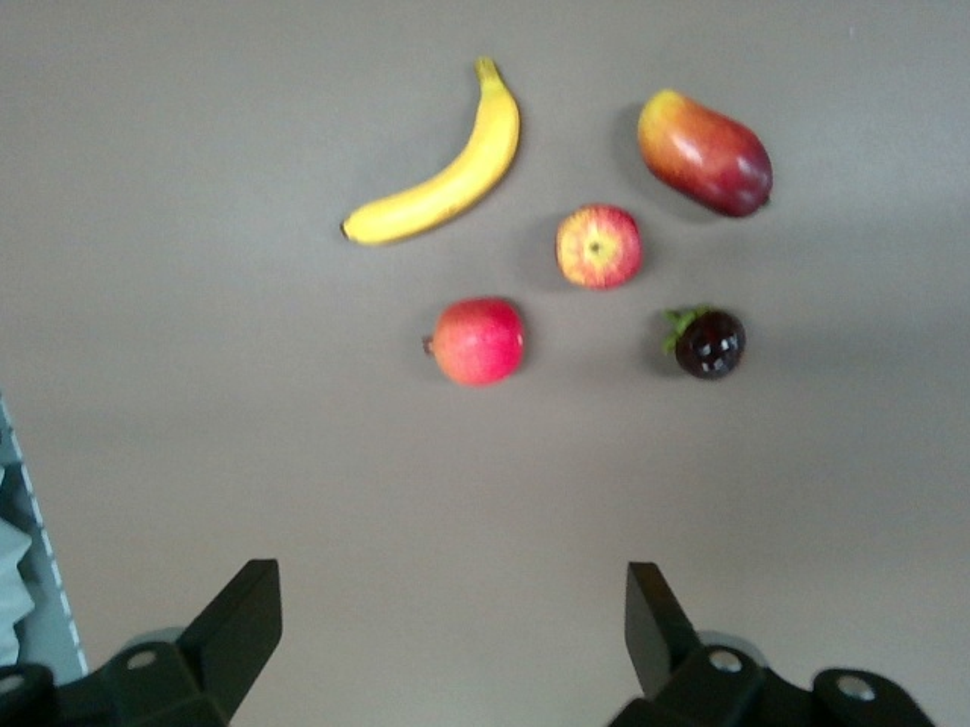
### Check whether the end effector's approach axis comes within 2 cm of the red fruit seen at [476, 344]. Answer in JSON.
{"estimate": false}

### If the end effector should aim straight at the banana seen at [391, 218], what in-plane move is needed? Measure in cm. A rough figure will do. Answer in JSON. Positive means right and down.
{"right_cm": -7, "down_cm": -16}

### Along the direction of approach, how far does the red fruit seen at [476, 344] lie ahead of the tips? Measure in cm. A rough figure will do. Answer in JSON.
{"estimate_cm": 33}

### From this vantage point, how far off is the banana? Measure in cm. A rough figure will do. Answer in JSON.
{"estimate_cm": 50}

